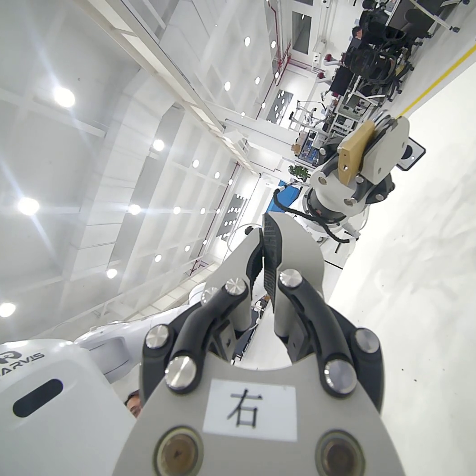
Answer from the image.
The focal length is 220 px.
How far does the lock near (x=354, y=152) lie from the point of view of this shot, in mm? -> approx. 166 mm
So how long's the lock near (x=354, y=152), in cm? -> approx. 4.7 cm
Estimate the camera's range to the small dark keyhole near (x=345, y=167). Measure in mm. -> approx. 180 mm
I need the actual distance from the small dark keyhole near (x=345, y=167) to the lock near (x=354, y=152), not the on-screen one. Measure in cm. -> approx. 1.6 cm
